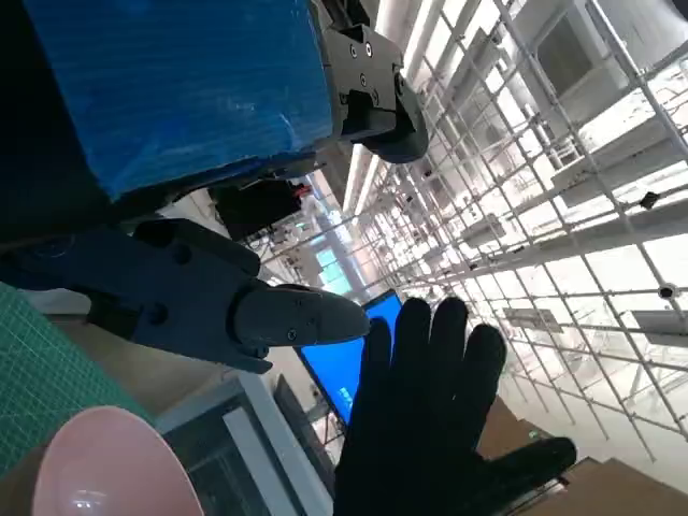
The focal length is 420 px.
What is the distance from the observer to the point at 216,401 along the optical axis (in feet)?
3.633

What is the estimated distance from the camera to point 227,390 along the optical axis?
111.2cm

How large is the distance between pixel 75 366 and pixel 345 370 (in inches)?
30.85

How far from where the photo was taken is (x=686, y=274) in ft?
9.325

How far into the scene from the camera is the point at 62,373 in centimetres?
45.6

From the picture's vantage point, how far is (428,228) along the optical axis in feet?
18.684

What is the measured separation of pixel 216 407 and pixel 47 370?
72.4 cm

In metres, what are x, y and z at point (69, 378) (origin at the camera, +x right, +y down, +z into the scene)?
(-0.302, 0.131, 0.462)

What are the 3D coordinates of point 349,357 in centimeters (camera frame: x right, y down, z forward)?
(2.1, 27.1, 118.3)

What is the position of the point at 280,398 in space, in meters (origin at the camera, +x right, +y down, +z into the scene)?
(-0.169, 0.373, 1.141)

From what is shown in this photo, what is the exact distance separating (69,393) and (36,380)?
0.156ft

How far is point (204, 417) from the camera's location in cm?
110.0

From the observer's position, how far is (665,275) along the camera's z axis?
118.19 inches

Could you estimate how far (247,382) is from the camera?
1.106 meters

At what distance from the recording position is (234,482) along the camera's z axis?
3.478 ft
